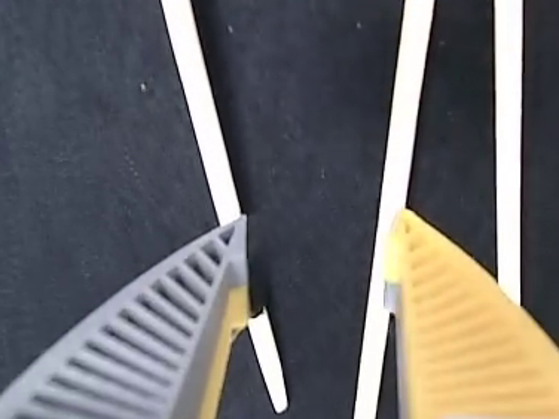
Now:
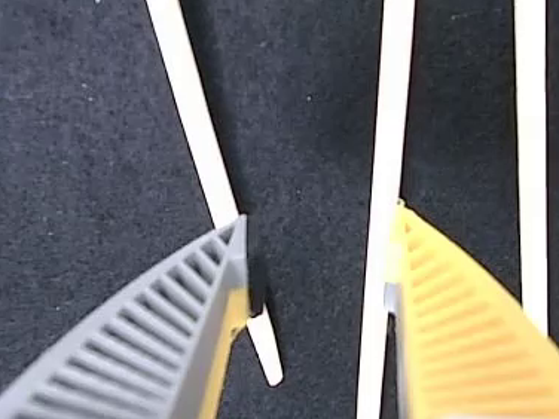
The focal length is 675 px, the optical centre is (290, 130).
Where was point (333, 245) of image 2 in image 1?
[338, 294]
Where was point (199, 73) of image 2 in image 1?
[227, 147]
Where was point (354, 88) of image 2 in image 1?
[362, 164]
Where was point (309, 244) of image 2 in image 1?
[317, 292]
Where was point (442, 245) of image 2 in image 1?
on the gripper
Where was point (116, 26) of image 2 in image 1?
[157, 106]
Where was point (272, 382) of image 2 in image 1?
[279, 408]
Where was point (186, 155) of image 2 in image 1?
[212, 215]
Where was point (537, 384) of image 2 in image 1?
on the gripper
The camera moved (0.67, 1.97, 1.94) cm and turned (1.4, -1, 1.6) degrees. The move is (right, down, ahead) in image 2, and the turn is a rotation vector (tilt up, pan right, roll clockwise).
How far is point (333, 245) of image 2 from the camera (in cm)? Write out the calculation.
In image 1: (338, 294)
Lens distortion: small
Without the rotation = (338, 294) rotated by (-1.4, 1, -1.6) degrees = (355, 310)
Parallax in y = 310 − 245 = 65 px
Pixels from centre = 310 − 130 = 180 px
Depth = (focal length × move down − pixels from centre × move ahead) ÷ parallax = (675 × 1.97 − 180 × 1.94) ÷ 65 = (1329.75 − 349.2) ÷ 65 = 980.55 ÷ 65 = 15.1 cm
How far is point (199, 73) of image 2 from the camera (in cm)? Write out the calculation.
In image 1: (227, 147)
Lens distortion: small
Without the rotation = (227, 147) rotated by (-1.4, 1, -1.6) degrees = (240, 165)
Parallax in y = 165 − 73 = 92 px
Pixels from centre = 165 − 130 = 35 px
Depth = (focal length × move down − pixels from centre × move ahead) ÷ parallax = (675 × 1.97 − 35 × 1.94) ÷ 92 = (1329.75 − 67.9) ÷ 92 = 1261.85 ÷ 92 = 13.7 cm
